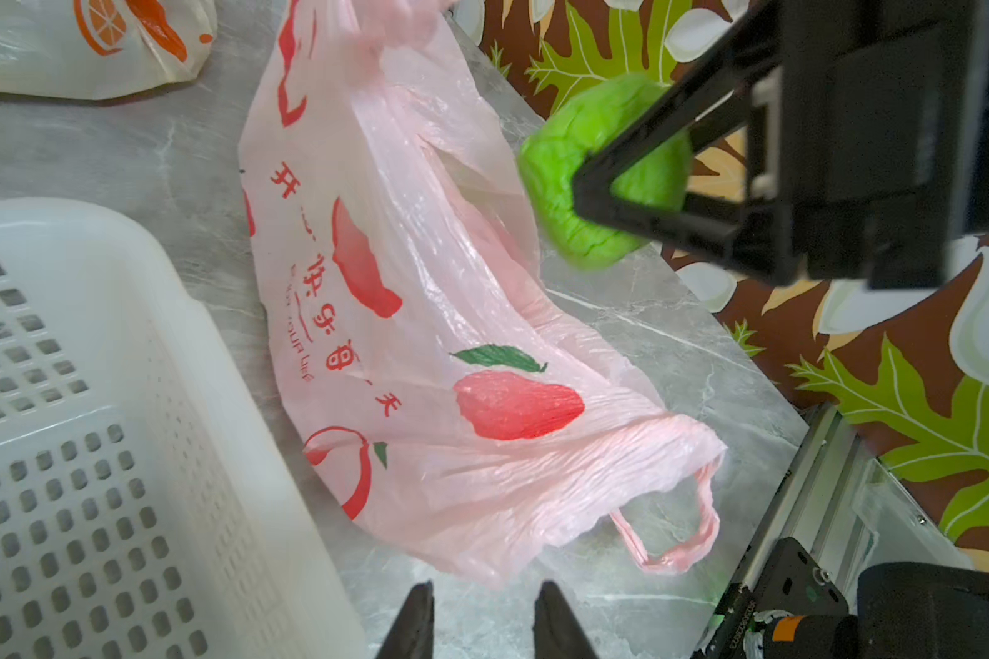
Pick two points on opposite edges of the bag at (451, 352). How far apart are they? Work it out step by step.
Actual size ≈ 22.3 cm
Edges: (266, 68), (572, 539)
Size in the image = √((572 - 266)² + (539 - 68)²) = 562 px
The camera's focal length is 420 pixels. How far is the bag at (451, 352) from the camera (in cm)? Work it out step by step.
Depth = focal length · actual size / size in the image = 420 · 22.3 / 562 = 16.7 cm
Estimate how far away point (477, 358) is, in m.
0.166
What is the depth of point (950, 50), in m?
0.073
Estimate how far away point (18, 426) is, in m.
0.210
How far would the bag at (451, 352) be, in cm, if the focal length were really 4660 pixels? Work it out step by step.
Depth = focal length · actual size / size in the image = 4660 · 22.3 / 562 = 184.9 cm
